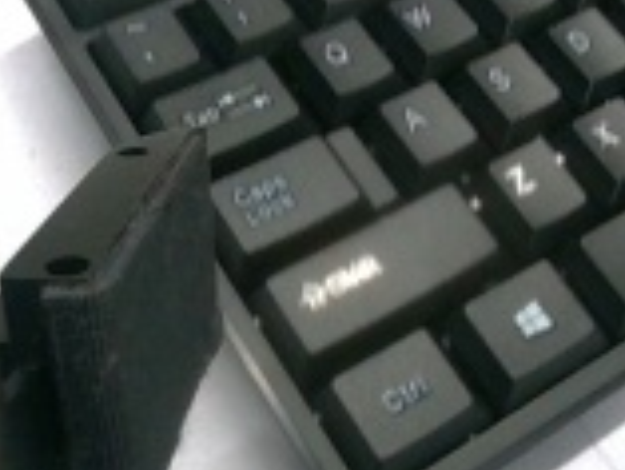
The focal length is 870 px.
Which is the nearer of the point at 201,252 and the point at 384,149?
the point at 201,252

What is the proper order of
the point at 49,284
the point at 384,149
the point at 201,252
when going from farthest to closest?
the point at 384,149 → the point at 201,252 → the point at 49,284

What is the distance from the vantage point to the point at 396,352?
129 millimetres

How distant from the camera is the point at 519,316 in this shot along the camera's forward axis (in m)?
0.132

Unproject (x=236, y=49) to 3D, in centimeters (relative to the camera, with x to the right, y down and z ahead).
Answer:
(-1.3, -3.2, 15.6)

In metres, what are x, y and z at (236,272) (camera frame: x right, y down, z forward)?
(-0.012, 0.006, 0.137)

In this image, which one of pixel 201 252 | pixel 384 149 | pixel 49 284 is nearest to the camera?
pixel 49 284

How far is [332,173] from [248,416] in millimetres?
42

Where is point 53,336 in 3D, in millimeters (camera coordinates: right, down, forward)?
(-22, 9, 78)

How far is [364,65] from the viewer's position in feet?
0.505

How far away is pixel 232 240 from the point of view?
137 mm

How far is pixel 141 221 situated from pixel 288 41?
0.080 metres

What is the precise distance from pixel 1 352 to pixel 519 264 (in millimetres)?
86

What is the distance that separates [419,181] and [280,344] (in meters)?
0.037

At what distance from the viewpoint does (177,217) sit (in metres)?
0.099

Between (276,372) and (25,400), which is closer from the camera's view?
(25,400)

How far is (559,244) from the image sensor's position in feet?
0.471

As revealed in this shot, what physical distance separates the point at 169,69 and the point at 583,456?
9.6cm

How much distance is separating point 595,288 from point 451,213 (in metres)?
0.026

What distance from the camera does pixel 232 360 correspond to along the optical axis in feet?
0.481

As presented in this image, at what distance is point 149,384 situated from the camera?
88 millimetres

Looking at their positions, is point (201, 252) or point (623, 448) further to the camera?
point (623, 448)

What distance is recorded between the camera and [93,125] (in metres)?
0.172
